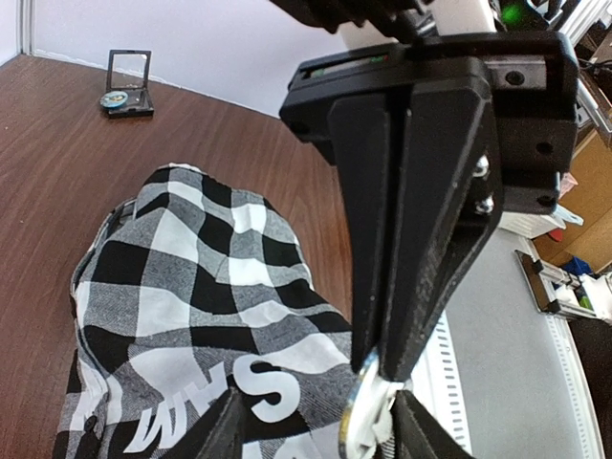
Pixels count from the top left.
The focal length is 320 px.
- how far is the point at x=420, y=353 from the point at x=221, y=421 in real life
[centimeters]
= 5.8
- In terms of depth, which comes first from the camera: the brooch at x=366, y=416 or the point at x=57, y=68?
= brooch at x=366, y=416
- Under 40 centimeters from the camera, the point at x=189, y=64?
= no
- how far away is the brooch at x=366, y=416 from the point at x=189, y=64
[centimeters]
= 60.2
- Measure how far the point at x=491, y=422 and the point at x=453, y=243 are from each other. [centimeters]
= 37.7
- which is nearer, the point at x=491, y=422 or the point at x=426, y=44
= point at x=426, y=44
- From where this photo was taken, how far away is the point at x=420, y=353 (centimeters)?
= 8.7
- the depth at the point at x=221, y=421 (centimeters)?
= 7.2
